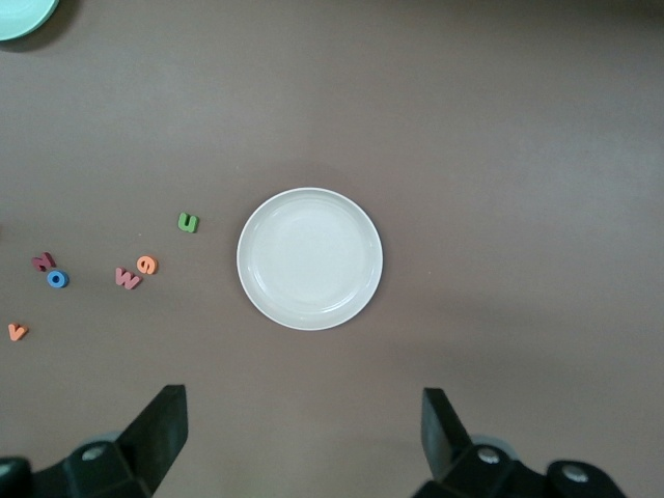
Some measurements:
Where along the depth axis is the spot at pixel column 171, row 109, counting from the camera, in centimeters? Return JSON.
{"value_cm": 54.2}
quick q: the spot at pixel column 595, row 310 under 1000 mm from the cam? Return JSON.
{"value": true}
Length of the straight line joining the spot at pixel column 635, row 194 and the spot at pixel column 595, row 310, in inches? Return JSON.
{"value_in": 6.8}
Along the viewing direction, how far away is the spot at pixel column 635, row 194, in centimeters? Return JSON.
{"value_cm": 55.3}
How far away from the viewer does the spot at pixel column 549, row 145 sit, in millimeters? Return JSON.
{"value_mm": 544}
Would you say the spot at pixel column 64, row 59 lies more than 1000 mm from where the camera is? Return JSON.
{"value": false}
